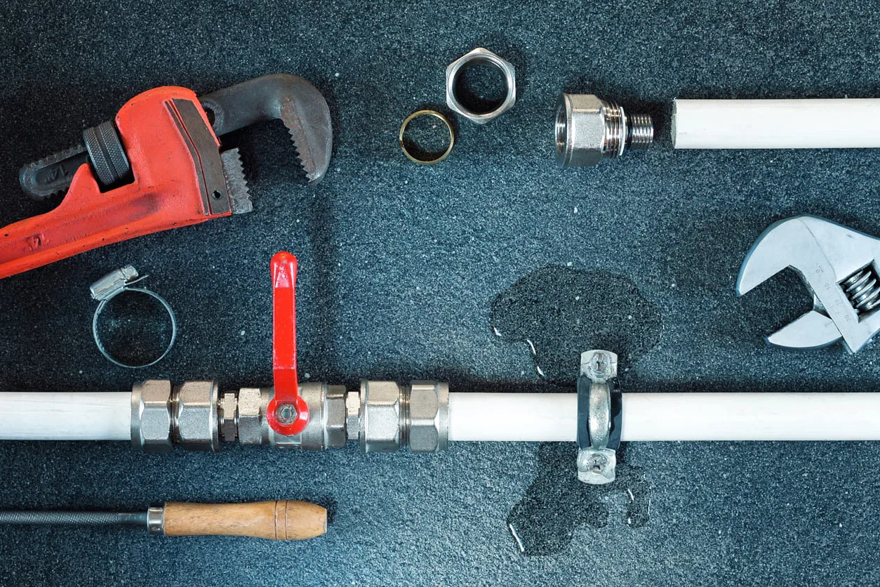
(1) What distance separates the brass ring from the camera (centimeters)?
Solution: 59.8
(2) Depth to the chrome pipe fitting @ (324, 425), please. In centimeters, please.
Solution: 57.1
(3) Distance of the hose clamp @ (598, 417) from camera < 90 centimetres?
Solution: yes
